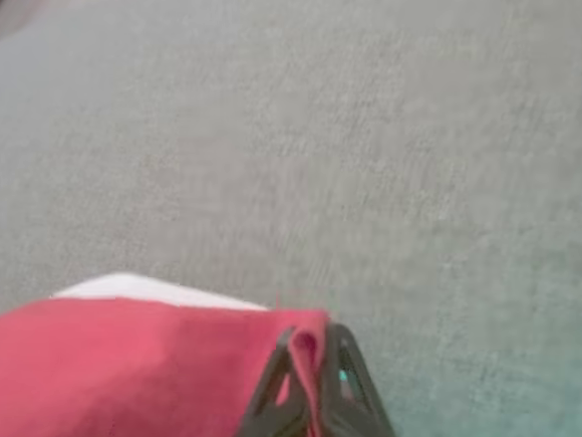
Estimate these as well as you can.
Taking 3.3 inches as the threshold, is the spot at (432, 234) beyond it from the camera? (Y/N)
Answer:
Y
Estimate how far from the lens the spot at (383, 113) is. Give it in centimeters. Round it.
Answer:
17
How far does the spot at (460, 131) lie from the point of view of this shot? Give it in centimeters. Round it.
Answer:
15
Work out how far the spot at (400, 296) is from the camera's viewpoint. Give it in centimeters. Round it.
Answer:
13
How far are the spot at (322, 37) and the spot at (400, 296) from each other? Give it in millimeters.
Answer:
127
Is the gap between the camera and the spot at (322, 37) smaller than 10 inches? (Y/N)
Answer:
Y
